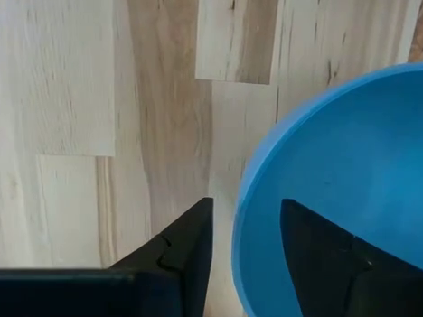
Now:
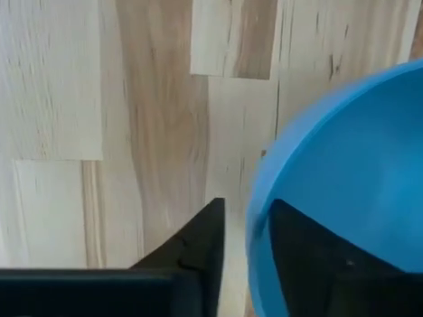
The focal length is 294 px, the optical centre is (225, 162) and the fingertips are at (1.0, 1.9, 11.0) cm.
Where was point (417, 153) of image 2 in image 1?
[407, 155]
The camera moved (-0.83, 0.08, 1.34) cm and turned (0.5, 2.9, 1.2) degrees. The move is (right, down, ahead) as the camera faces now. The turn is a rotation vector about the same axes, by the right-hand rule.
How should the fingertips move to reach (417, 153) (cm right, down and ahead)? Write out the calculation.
Match in image 1: (407, 155)
Lens distortion: small
Corrected for the turn = (407, 155) rotated by (-0.5, -2.9, -1.2) degrees = (387, 154)
Shift in x = 387 − 417 = -30 px
Pixels from centre = 387 − 225 = 162 px
Depth = (focal length × move right − pixels from centre × move ahead) / shift = (294 × (-0.83) − 162 × 1.34) / (-30) = (-244.02 − 217.08) / (-30) = -461.1 / (-30) = 15.4 cm
Right of the camera = (x − centre x) × depth / focal length = (417 − 225) × 15.4 / 294 = 10.1 cm
Down from the camera = (y − centre y) × depth / focal length = (153 − 162) × 15.4 / 294 = -0.5 cm
From the fingertips = (right, down, depth) − fingertips = (10.1, -0.5, 15.4) − (1.0, 1.9, 11.0) = (9.1, -2.4, 4.4) cm
Between the fingers? no
